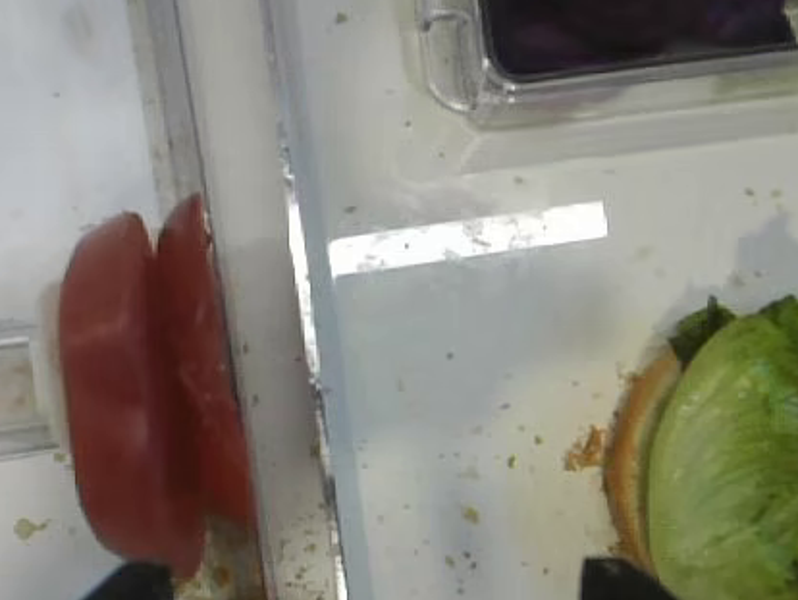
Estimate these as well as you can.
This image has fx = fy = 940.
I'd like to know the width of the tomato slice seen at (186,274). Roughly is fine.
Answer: 0.01 metres
